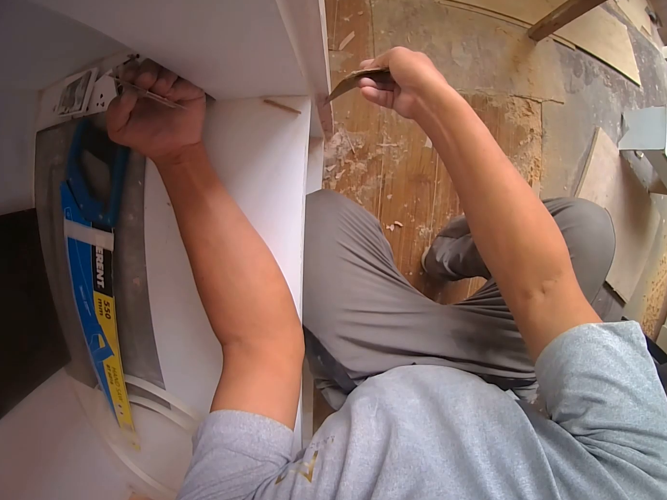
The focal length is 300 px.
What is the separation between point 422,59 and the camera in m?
0.303

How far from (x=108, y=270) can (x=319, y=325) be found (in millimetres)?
354

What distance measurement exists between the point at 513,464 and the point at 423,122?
0.367m

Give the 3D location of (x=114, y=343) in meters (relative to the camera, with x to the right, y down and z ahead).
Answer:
(-0.369, 0.151, 0.381)

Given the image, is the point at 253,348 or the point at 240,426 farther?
the point at 253,348

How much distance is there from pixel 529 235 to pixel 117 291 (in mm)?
572

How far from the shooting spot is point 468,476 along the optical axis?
168mm

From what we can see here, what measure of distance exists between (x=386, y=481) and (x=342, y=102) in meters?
0.783

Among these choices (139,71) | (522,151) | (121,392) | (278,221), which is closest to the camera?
(139,71)

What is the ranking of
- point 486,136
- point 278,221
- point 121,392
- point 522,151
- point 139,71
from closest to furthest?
1. point 139,71
2. point 486,136
3. point 278,221
4. point 121,392
5. point 522,151

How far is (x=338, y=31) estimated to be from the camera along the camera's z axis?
66.6 cm

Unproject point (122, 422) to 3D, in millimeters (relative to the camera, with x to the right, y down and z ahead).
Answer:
(-445, 353, 423)

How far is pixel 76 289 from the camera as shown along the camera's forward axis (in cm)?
36.7

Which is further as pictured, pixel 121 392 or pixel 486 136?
pixel 121 392

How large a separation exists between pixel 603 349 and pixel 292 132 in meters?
0.393

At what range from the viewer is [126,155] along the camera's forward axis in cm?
32.6

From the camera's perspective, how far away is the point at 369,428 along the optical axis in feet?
0.860

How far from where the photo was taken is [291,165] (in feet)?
1.123

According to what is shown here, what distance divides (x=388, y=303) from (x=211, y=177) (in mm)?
313

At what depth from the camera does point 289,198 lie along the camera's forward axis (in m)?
0.349

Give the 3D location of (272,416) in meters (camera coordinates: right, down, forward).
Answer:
(-0.059, 0.158, 0.248)

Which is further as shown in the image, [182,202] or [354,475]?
[182,202]

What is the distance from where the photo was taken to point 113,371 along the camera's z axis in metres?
0.394
